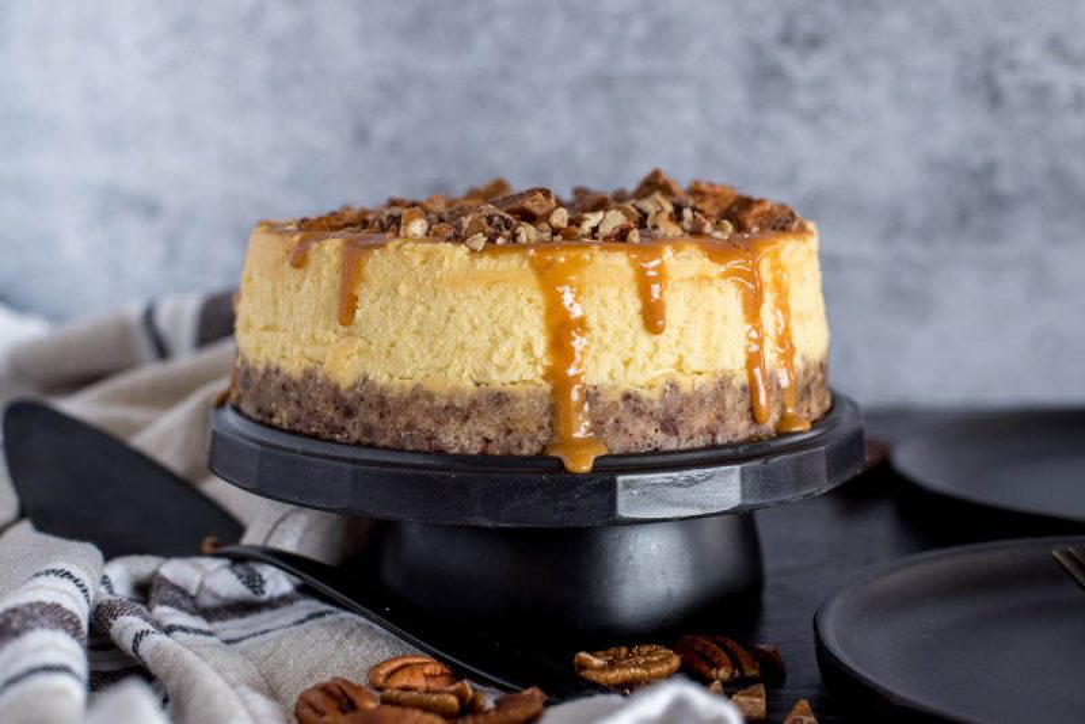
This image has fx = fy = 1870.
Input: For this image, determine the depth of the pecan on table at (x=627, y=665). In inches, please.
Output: Roughly 23.1 inches from the viewpoint.
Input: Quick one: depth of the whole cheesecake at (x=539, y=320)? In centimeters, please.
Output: That's 57.5 centimeters.
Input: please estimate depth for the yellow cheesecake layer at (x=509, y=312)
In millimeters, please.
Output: About 576 millimeters.
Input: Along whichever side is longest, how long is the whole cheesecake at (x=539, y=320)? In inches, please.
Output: Best guess, 7.3 inches.
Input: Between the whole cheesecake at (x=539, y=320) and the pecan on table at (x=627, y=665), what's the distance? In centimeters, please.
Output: Roughly 11.2 centimeters in a straight line.
